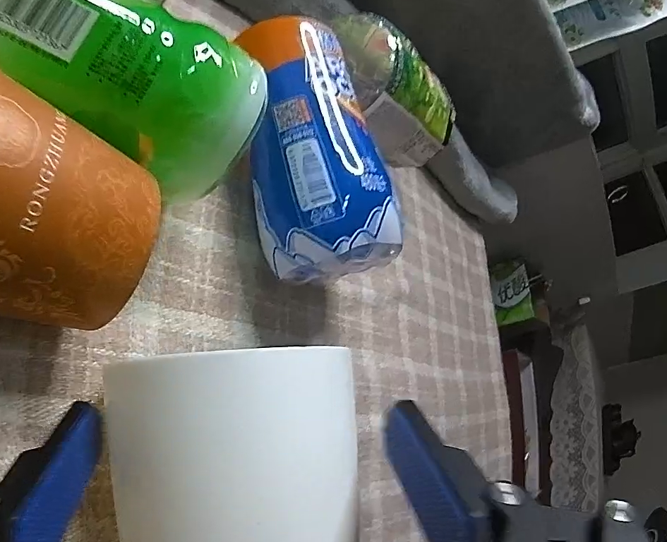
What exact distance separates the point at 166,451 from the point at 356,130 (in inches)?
5.94

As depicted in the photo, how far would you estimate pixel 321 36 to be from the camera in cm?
19.2

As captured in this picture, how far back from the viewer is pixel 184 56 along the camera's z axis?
11.4cm

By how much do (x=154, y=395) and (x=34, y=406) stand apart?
56 millimetres

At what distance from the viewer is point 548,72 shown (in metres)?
0.367

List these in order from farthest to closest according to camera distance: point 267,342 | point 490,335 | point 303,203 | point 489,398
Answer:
point 490,335 → point 489,398 → point 267,342 → point 303,203

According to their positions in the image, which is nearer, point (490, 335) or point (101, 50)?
point (101, 50)

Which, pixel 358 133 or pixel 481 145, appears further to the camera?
pixel 481 145

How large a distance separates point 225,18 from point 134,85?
0.570 feet

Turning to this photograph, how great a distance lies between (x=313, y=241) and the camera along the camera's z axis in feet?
0.561

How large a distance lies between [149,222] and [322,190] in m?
0.083

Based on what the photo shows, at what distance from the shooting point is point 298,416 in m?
0.089

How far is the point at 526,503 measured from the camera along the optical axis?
0.074 meters

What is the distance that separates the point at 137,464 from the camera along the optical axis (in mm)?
85

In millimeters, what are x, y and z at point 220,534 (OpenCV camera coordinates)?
(-21, 56, 77)

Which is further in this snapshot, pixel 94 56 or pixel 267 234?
pixel 267 234

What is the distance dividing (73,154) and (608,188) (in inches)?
87.13

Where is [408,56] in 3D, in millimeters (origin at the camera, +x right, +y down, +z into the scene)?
(48, -122, 227)

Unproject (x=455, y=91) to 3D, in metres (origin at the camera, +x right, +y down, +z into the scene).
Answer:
(0.129, -0.178, 0.400)

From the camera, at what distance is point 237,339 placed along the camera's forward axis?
17.8 cm

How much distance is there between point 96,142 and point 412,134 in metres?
0.213

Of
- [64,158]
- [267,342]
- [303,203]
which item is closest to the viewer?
[64,158]

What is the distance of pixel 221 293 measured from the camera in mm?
178
